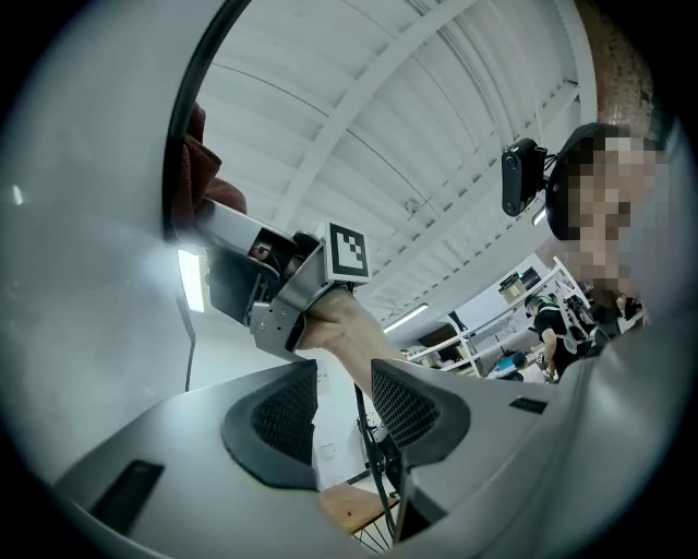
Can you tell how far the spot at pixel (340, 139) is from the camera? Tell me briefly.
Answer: The spot at pixel (340, 139) has a depth from the camera of 96.3 centimetres.
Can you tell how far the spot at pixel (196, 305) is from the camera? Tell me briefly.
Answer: The spot at pixel (196, 305) has a depth from the camera of 149.9 centimetres.
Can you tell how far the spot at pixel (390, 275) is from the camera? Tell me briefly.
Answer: The spot at pixel (390, 275) has a depth from the camera of 219.7 centimetres.
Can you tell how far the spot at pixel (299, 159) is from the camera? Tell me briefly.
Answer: The spot at pixel (299, 159) has a depth from the camera of 102.1 centimetres.
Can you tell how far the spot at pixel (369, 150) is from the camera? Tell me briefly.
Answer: The spot at pixel (369, 150) has a depth from the camera of 105.3 centimetres.
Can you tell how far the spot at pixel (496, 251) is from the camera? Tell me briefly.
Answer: The spot at pixel (496, 251) has a depth from the camera of 239.9 centimetres.
